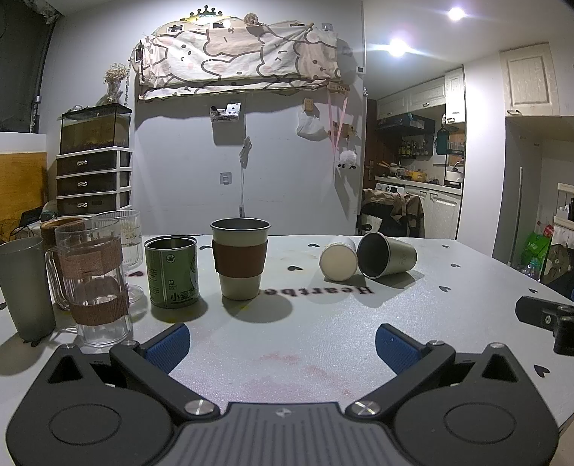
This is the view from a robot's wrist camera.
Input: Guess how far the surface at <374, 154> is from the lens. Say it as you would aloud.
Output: Three hundred forty-eight centimetres.
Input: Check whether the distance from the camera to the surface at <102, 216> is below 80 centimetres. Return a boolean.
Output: True
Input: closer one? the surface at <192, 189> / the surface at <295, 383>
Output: The surface at <295, 383>.
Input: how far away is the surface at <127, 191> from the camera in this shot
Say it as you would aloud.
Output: One hundred seventeen centimetres.
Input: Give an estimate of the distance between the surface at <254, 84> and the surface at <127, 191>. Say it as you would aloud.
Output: Seventy-seven centimetres.
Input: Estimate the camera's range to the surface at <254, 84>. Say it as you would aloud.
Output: One hundred eighteen centimetres.
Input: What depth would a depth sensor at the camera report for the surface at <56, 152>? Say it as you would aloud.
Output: One hundred nine centimetres.
